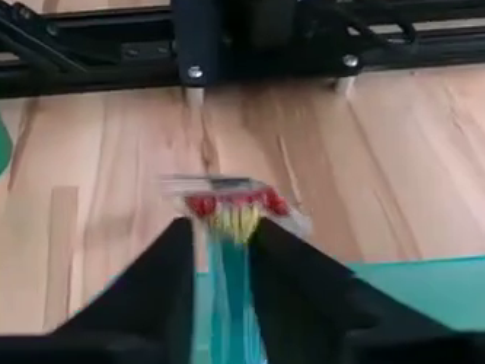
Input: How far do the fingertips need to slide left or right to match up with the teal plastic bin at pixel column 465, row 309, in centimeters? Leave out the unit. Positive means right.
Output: 10.2
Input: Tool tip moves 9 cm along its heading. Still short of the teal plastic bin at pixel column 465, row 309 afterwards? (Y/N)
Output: N
